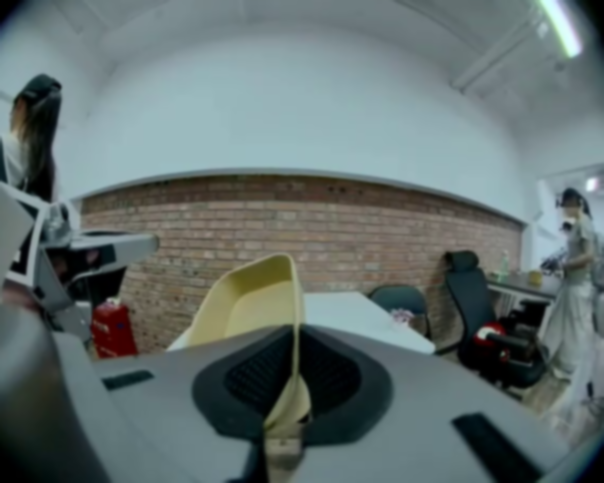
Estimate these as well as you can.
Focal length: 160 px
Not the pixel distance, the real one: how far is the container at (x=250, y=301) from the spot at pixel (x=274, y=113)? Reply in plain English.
Roughly 38.1 in.
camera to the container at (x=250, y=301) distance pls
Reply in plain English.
7.1 in from the camera.
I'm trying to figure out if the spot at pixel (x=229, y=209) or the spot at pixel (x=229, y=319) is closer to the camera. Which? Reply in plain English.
The spot at pixel (x=229, y=319) is in front.
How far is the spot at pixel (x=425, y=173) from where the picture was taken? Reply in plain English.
Roughly 33.0 in.
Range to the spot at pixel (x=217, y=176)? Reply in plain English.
That's 33.6 in.
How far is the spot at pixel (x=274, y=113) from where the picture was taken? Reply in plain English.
About 29.4 in.
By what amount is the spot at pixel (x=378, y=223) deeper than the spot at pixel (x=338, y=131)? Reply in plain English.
I'd say 6.5 in.
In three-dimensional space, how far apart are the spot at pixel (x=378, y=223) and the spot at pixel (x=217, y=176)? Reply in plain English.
About 40.1 in, straight-line.
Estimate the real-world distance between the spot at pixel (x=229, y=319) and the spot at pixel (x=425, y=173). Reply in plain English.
Close to 47.8 in.
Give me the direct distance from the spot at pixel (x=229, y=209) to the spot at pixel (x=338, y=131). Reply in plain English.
The distance is about 29.5 in.
